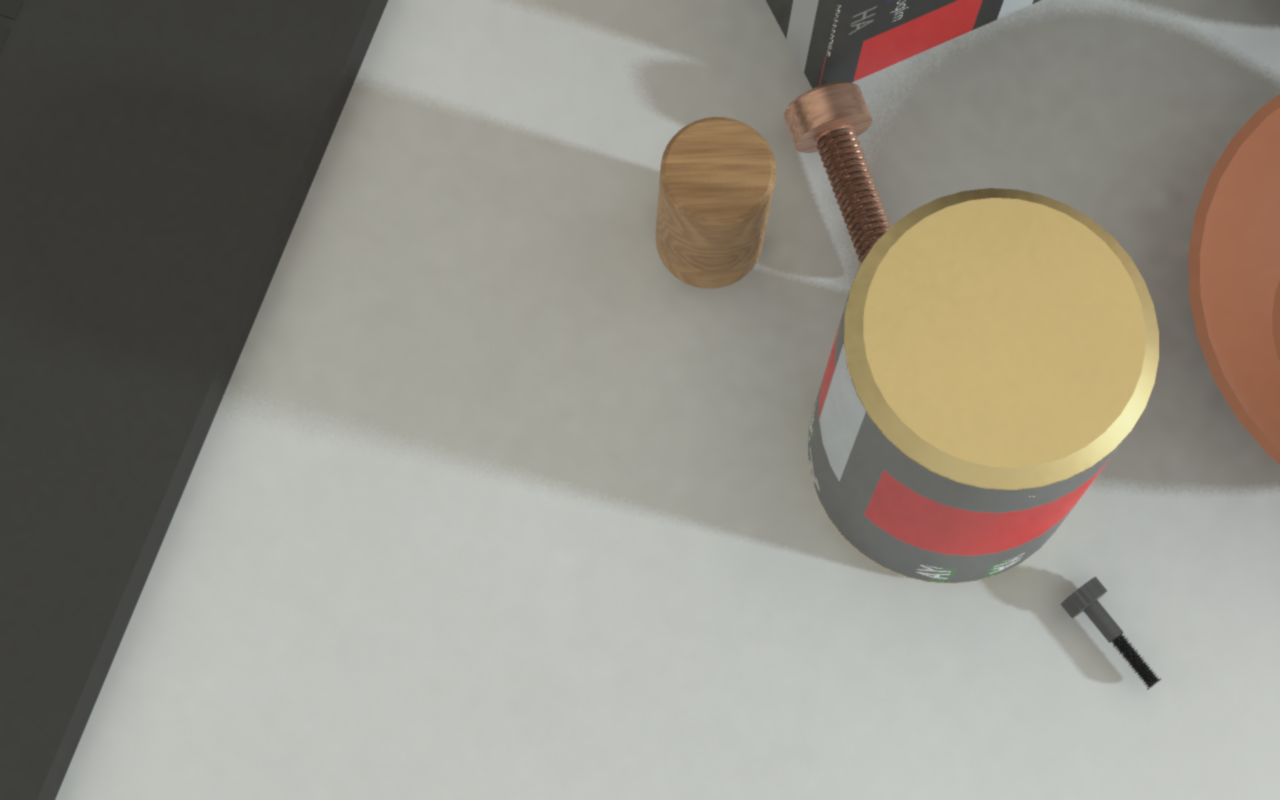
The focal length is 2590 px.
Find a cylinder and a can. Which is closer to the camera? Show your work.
Cylinder: at (714, 201), depth ≈ 67.0 cm
Can: at (979, 383), depth ≈ 59.8 cm
Comparison: 59.8 < 67.0
Closer: can
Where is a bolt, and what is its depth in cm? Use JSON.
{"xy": [838, 147], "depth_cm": 71.5}
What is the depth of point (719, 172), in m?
0.67
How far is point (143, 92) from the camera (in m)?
0.72
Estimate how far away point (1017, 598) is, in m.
0.70
